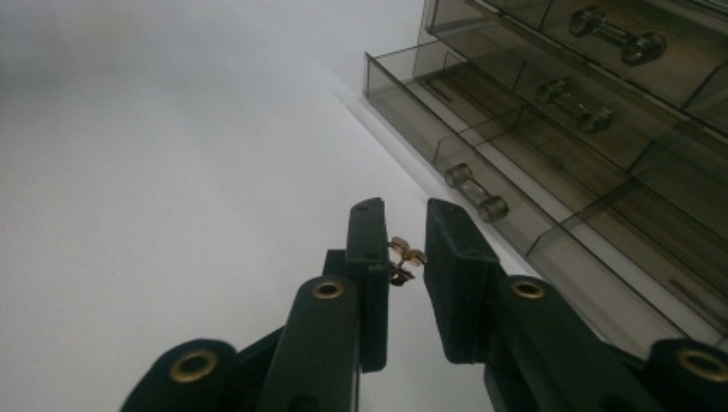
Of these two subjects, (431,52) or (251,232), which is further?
(431,52)

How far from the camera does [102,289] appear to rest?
0.16 metres

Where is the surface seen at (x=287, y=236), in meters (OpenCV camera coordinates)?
(-0.036, 0.014, 0.180)

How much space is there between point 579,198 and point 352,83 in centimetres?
16.4

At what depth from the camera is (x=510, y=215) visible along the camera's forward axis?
17.3 centimetres

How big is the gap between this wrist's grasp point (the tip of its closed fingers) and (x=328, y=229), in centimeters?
7.6

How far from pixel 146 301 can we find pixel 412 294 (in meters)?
0.11

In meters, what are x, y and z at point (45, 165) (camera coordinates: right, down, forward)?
(-0.172, -0.023, 0.200)

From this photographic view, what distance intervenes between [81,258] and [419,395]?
158 mm

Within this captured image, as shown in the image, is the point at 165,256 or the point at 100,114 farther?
the point at 100,114

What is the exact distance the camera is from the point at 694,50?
0.436 ft

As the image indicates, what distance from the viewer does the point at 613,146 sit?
0.554 feet

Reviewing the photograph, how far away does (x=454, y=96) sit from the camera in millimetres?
259

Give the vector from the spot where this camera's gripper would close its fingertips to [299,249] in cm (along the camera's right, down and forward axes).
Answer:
(-3.9, 1.2, 6.3)

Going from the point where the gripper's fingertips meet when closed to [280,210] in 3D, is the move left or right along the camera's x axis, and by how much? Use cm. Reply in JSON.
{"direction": "left", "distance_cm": 5.1}

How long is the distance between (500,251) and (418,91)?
5.28 inches

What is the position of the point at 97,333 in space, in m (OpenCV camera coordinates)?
(-0.105, 0.050, 0.146)

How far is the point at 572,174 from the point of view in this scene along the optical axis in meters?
0.21

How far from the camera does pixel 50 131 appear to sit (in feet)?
0.71

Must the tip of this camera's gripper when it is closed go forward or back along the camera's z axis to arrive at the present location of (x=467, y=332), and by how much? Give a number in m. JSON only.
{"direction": "back", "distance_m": 0.040}

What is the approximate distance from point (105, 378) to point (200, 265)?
0.05m

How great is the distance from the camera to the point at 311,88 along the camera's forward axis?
0.853 feet

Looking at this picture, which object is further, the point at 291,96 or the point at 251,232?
the point at 291,96

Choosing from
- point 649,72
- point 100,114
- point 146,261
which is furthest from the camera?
point 100,114

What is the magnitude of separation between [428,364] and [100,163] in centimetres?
19.9

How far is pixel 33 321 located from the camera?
0.15 metres

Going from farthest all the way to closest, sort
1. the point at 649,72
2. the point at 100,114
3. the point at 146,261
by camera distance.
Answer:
the point at 100,114 → the point at 146,261 → the point at 649,72
